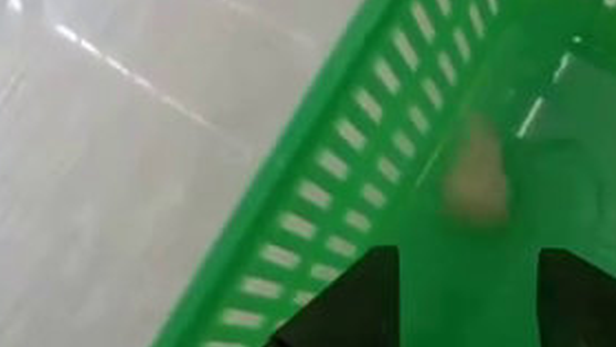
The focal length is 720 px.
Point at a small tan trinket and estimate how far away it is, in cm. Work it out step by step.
Position in the image: (475, 184)
Endpoints: (470, 118), (477, 226)
Size in pixels = √((477 - 470)² + (226 - 118)²) = 108 px
Real size ≈ 2.7 cm
Distance = focal length · real size / size in pixels = 720 · 2.7 / 108 = 18.0 cm
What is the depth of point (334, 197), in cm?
15.1
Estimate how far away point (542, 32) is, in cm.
18.2
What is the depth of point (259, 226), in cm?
13.0
